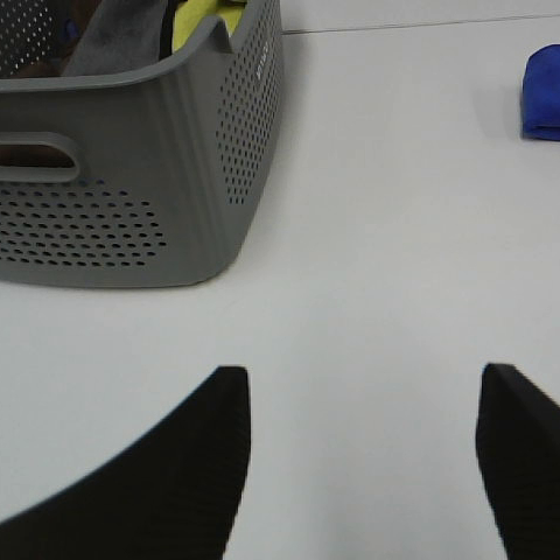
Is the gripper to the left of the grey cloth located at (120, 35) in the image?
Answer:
no
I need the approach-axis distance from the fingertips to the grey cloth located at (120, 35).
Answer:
About 0.380 metres.
